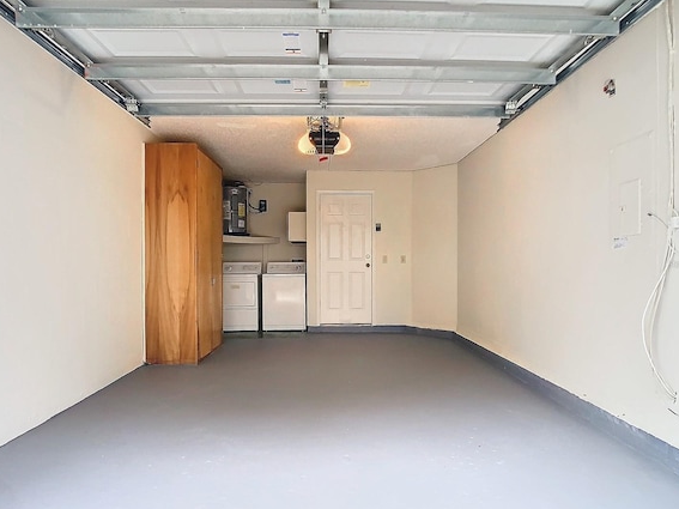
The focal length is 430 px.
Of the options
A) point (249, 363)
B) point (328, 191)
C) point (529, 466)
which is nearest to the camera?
point (529, 466)

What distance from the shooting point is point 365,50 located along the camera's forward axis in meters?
2.84

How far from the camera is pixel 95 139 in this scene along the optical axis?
3.31 meters

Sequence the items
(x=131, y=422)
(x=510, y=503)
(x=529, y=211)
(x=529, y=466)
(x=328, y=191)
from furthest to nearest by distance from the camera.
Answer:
(x=328, y=191), (x=529, y=211), (x=131, y=422), (x=529, y=466), (x=510, y=503)

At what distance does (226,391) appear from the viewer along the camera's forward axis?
3.41 m

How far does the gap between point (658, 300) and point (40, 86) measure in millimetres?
3685

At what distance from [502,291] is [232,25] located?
333 centimetres

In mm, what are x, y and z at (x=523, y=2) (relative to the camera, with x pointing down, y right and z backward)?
(-1333, 977, -2350)

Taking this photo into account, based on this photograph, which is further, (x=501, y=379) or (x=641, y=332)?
(x=501, y=379)

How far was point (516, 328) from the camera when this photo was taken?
3930mm

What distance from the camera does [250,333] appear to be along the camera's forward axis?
624 centimetres

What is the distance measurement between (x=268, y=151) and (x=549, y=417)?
3929 mm

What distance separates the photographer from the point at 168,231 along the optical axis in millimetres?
4263

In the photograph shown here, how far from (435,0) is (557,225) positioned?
182cm

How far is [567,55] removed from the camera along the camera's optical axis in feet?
9.45

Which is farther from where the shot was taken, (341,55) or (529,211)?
(529,211)

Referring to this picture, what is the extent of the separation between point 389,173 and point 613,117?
3.95 meters

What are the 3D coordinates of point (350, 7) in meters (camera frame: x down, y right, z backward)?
(-1.31, 0.06, -2.33)

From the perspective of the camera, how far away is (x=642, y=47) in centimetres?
235

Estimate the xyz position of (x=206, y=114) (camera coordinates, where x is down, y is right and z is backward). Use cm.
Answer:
(-121, -115, -374)

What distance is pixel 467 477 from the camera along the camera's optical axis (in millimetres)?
2017

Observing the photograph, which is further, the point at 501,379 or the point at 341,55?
the point at 501,379

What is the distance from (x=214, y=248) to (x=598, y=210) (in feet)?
12.6
